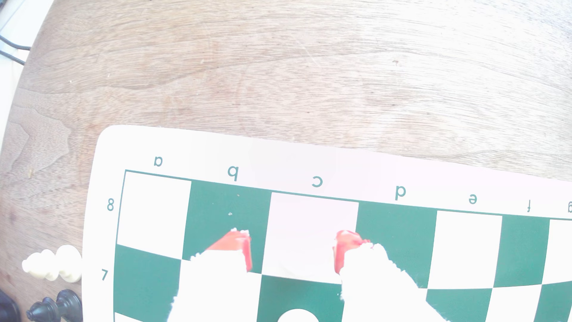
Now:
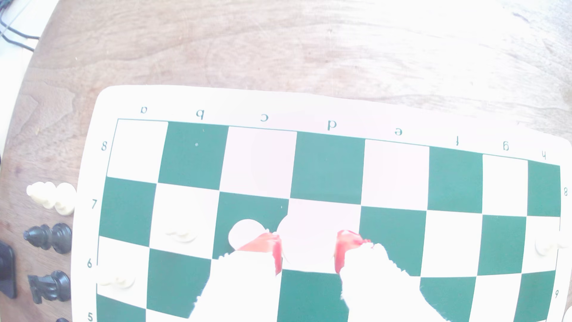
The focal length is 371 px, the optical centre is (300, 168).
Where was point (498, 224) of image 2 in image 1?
[554, 293]
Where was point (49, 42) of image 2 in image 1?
[39, 57]
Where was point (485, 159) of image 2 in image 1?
[551, 224]
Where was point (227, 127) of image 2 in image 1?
[269, 192]
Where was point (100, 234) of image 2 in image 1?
[115, 311]
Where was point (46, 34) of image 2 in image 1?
[37, 47]
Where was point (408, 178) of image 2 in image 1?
[479, 253]
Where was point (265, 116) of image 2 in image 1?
[319, 179]
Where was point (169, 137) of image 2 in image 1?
[194, 201]
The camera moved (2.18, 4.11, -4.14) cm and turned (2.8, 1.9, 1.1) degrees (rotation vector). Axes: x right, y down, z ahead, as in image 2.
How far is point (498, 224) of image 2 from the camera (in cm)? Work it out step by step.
Match in image 1: (554, 293)
Lens distortion: too large to triangulate
Estimated depth: about 18.8 cm
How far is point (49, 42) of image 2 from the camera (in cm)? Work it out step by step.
Match in image 1: (39, 57)
Lens distortion: too large to triangulate
Estimated depth: about 21.7 cm
